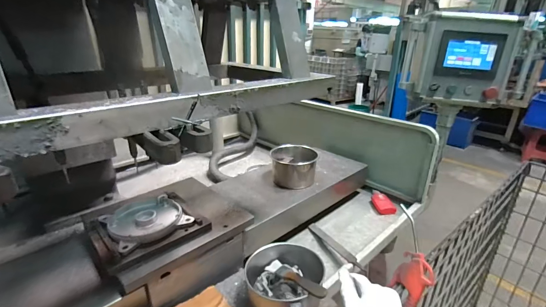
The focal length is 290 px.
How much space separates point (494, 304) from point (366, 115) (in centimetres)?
100.8

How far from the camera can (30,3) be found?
49.4cm

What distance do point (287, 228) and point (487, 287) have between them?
3.422ft

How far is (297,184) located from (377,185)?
0.351 meters

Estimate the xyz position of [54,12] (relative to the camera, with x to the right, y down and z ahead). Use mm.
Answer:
(-412, -268, 559)

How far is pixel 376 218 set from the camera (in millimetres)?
950

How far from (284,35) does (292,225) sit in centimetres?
50.6

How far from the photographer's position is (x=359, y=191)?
109.5 centimetres

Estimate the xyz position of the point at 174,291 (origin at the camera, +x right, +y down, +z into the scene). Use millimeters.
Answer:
(-193, 270, 574)

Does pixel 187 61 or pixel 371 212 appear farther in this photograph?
pixel 371 212

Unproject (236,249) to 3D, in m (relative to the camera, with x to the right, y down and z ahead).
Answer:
(-0.081, 0.218, 0.662)

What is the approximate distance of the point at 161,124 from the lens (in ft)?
1.308

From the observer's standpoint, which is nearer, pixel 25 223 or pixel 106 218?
pixel 106 218

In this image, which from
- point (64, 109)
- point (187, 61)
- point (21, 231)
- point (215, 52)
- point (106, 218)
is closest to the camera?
point (64, 109)

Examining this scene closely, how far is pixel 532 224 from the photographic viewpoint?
3.463ft

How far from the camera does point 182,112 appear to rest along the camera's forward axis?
41.1 cm

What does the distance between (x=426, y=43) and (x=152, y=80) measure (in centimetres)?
91.5

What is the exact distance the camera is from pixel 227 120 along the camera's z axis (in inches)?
59.74

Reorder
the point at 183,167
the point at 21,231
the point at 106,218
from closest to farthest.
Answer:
the point at 106,218 < the point at 21,231 < the point at 183,167

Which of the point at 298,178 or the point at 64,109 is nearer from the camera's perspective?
the point at 64,109

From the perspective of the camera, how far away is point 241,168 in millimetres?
1329

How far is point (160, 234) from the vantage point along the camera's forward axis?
1.902ft

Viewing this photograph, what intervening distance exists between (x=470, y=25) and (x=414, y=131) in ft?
1.350
